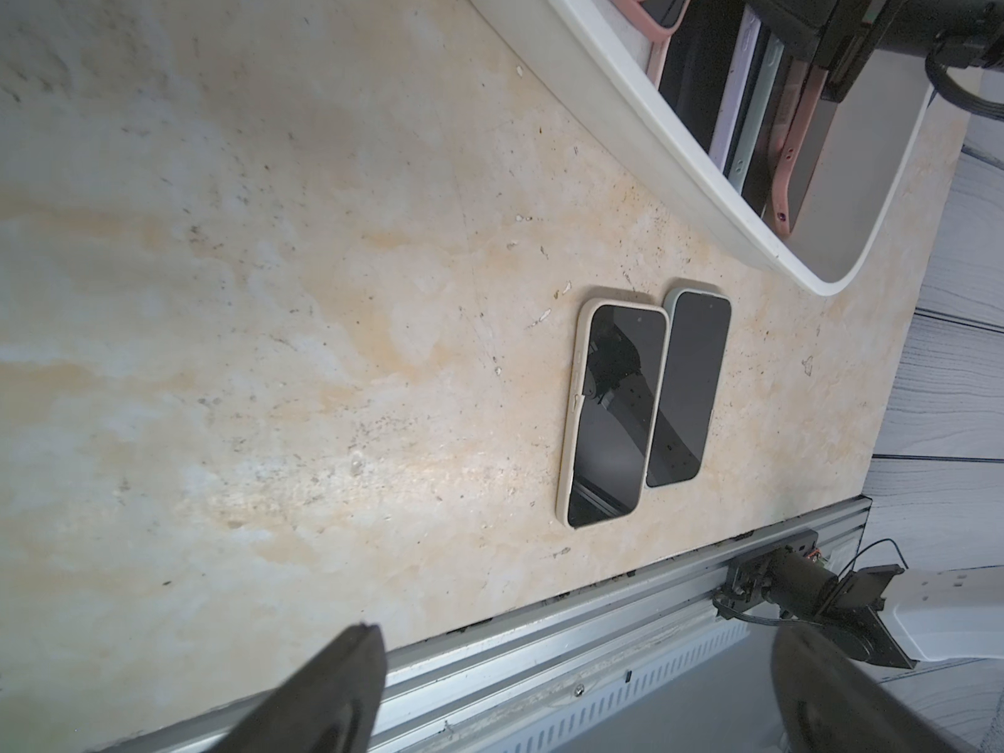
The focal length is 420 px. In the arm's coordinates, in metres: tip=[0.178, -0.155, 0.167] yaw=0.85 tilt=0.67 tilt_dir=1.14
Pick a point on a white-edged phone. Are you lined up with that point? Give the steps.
White-edged phone: pixel (620, 331)
Going straight down, the gripper lands at: (381, 431)
Gap right in the image ~ 0.149 m
Gap up in the image ~ 0.035 m
Image right, in the arm's axes = (cos(yaw), sin(yaw)) = (cos(0.85), sin(0.85)) = (0.660, 0.751)
Image up, in the arm's axes = (-sin(yaw), cos(yaw)) = (-0.751, 0.660)
Move = gap right * image right + gap up * image up = 0.149 * (0.660, 0.751) + 0.035 * (-0.751, 0.660) = (0.072, 0.135) m
Target = tip + move = (0.178, -0.155) + (0.072, 0.135) = (0.250, -0.020) m
Length of the move = sqrt(0.072**2 + 0.135**2) = 0.153 m
Lined up (within 0.02 m)? 0.153 >= 0.02, so no
